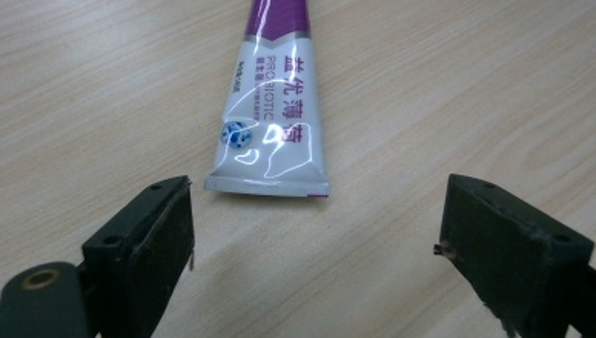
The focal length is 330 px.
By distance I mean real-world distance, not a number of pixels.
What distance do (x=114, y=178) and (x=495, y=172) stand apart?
6.29 inches

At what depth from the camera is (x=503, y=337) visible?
0.375ft

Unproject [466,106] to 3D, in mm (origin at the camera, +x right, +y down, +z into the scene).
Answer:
(79, -29, 158)

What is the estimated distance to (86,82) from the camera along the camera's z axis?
0.16m

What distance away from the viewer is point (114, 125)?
0.483 ft

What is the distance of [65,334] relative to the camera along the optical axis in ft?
0.16

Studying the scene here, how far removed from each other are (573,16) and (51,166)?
27.8 centimetres

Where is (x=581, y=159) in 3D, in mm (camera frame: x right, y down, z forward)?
(124, -4, 147)

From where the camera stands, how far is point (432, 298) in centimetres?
11.9

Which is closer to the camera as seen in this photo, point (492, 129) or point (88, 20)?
point (492, 129)

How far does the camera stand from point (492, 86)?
0.541 feet

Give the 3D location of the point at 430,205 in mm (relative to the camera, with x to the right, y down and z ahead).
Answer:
(54, 15, 135)

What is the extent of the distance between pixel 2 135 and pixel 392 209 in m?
0.17

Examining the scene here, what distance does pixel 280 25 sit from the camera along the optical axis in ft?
0.49

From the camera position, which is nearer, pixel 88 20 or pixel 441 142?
pixel 441 142

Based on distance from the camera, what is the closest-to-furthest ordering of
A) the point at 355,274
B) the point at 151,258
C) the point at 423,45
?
1. the point at 151,258
2. the point at 355,274
3. the point at 423,45

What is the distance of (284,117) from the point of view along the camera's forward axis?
5.38 inches

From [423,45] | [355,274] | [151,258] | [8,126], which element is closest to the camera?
[151,258]

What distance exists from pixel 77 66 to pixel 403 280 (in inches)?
7.03

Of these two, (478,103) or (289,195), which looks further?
(478,103)

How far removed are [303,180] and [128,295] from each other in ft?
0.25

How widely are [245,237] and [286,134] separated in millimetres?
44

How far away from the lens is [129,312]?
0.07 meters
